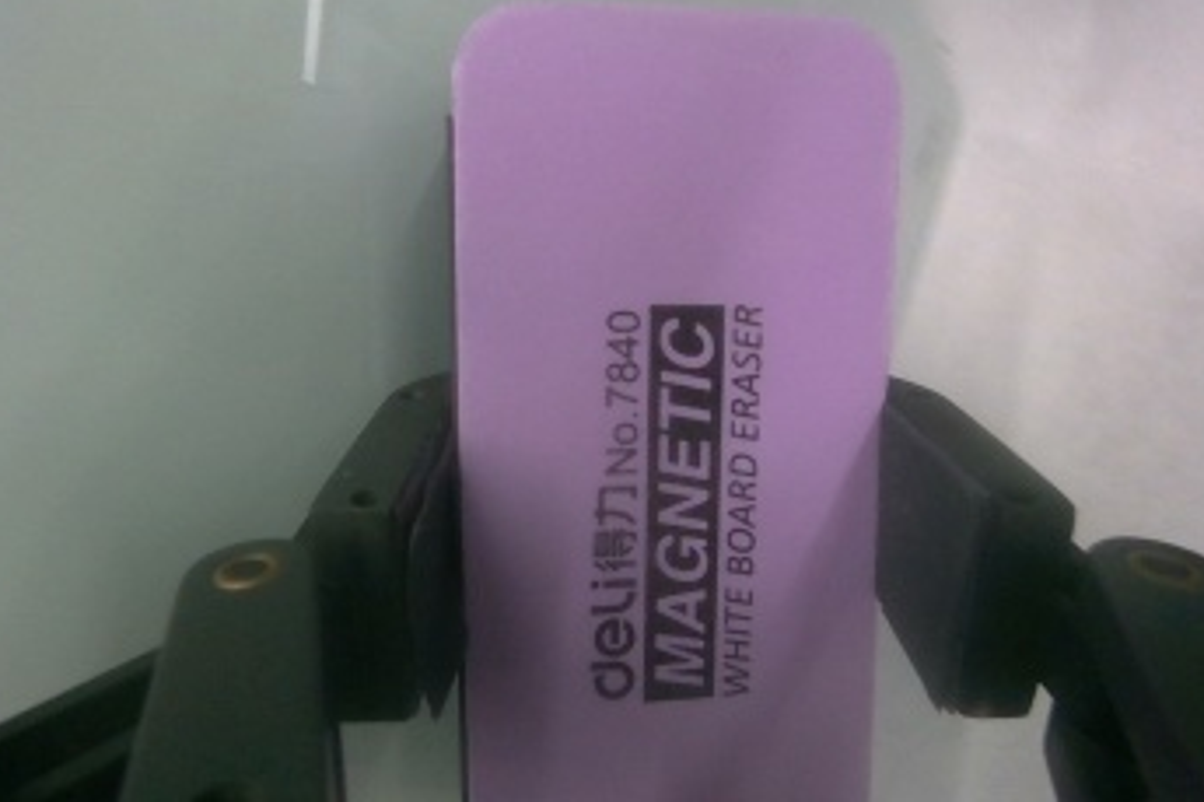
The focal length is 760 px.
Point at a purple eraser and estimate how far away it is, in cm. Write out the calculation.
Location: (680, 134)
Opposite edges: (460, 402), (880, 402)
Apparent size = 880 - 460 = 420 px
Physical size ≈ 4.3 cm
Depth = focal length × physical size / apparent size = 760 × 4.3 / 420 = 7.8 cm
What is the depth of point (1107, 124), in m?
0.209
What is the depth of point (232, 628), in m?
0.057
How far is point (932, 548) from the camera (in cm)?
7.3
